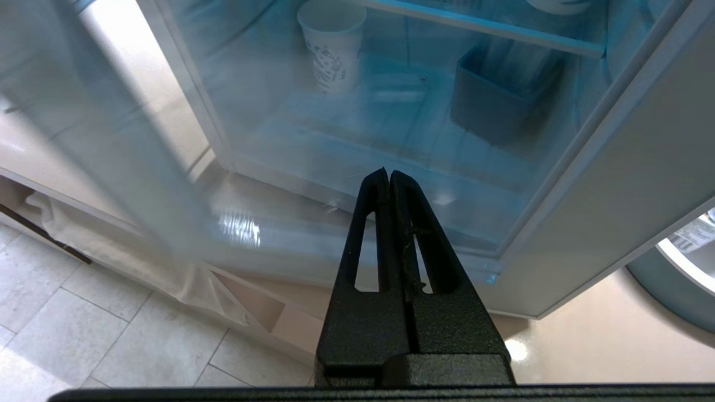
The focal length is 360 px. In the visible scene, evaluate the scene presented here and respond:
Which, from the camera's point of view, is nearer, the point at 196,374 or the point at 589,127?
the point at 589,127

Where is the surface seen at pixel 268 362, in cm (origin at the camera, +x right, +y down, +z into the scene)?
(-29.1, 52.2, 118.3)

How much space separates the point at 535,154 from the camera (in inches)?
14.74

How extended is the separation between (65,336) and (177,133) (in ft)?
3.934

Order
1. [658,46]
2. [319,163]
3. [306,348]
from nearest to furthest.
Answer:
[658,46]
[319,163]
[306,348]

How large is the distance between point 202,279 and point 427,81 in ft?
2.226

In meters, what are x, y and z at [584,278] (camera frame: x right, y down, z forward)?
(0.159, 0.054, 0.253)

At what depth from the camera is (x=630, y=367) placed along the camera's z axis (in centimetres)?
33.3

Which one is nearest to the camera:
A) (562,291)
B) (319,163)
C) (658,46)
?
(658,46)

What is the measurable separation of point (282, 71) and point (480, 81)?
223 mm

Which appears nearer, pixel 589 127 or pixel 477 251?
pixel 589 127

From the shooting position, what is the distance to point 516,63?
0.338 meters

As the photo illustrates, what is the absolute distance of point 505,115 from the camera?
37.2 centimetres

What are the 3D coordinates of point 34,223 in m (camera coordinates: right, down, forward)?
(-0.950, 0.060, 1.064)

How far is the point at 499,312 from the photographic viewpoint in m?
0.355

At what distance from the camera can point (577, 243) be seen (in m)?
0.228

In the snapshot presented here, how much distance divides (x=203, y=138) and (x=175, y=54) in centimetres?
19.4

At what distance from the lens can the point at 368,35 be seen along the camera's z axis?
451 mm

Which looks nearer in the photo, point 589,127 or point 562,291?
point 589,127

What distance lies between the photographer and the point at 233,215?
0.422 metres

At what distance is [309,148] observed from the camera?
1.350 feet

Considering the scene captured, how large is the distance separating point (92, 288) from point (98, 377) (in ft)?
1.061

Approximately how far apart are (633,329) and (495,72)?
286mm
